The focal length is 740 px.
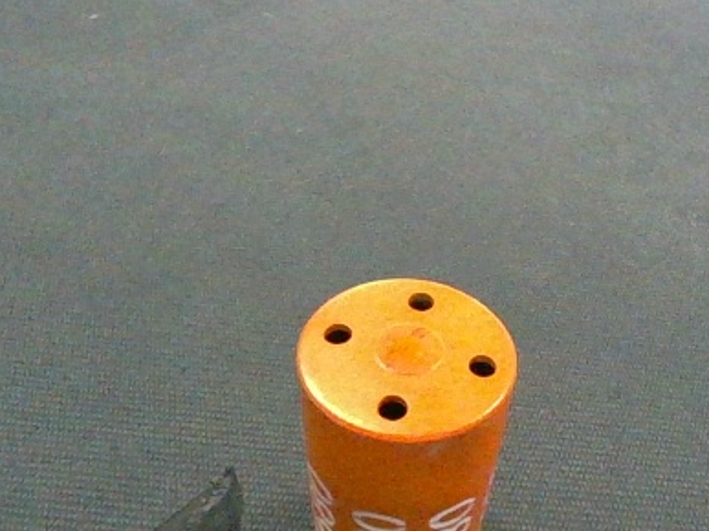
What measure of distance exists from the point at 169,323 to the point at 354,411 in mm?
147

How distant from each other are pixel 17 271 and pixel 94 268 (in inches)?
1.06

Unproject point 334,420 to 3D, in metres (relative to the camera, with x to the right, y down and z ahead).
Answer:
(-0.004, 0.029, 0.136)

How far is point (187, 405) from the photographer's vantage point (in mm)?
239

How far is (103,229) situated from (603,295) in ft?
0.661

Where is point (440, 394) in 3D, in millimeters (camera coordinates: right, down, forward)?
(17, 25, 139)

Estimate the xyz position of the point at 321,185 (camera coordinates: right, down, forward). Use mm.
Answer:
(-14, -35, 341)

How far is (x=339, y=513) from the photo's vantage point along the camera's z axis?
15.8 centimetres

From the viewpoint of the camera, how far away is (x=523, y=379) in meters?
0.246

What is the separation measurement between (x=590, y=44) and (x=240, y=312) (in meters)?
0.335

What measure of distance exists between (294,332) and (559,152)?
182mm

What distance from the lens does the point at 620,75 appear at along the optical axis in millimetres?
449

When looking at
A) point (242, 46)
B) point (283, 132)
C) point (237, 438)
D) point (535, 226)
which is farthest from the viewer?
point (242, 46)

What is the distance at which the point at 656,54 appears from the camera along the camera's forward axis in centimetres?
47.9

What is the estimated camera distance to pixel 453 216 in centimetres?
32.2

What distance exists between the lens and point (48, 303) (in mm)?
278

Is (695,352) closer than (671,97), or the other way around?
(695,352)

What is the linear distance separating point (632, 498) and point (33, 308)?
21.4cm

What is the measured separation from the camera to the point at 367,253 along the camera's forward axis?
300 millimetres

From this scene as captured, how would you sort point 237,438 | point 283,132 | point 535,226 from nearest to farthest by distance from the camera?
point 237,438 < point 535,226 < point 283,132

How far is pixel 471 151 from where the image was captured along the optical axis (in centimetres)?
36.9

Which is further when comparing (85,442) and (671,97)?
(671,97)
